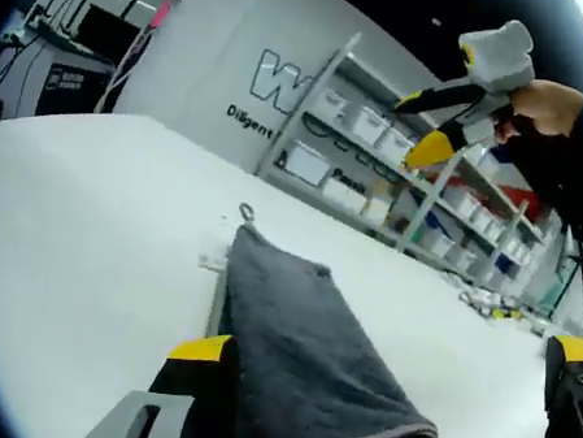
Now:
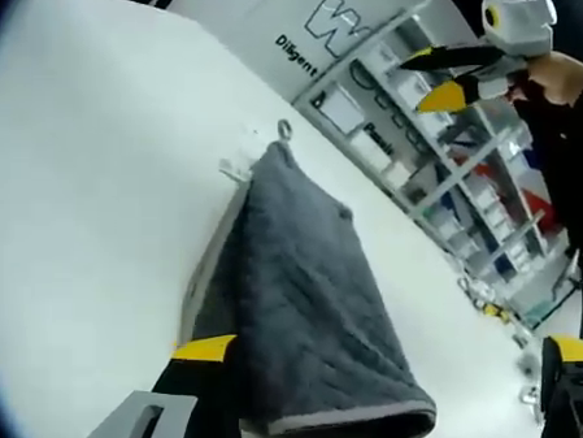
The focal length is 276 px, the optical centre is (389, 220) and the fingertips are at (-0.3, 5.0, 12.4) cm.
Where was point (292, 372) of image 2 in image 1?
[290, 421]
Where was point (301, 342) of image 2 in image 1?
[295, 396]
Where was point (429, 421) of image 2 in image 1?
out of view
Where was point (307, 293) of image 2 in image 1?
[293, 355]
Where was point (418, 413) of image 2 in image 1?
[416, 435]
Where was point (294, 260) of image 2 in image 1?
[277, 331]
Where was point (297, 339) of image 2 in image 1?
[292, 394]
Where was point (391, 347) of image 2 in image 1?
[385, 382]
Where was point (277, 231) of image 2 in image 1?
[258, 310]
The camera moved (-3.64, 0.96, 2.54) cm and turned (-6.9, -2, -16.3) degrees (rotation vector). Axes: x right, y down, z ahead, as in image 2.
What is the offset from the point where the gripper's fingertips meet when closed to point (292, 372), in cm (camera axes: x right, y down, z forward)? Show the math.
Match in image 1: (290, 421)
Lens distortion: too large to triangulate
Estimated depth ≈ 11.4 cm
Right of the camera ≈ -4.7 cm
Down from the camera ≈ 7.4 cm
Offset = (right, down, depth) − fingertips = (-4.7, 7.4, 11.4) − (-0.3, 5.0, 12.4) = (-4.4, 2.4, -1.0) cm
Is that point where the fingertips would close? no
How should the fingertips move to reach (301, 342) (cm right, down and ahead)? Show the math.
Match in image 1: (295, 396)
Lens distortion: too large to triangulate
Estimated depth ≈ 13.9 cm
Right of the camera ≈ -4.9 cm
Down from the camera ≈ 6.9 cm
Offset = (right, down, depth) − fingertips = (-4.9, 6.9, 13.9) − (-0.3, 5.0, 12.4) = (-4.6, 1.9, 1.5) cm
Is that point where the fingertips would close? no
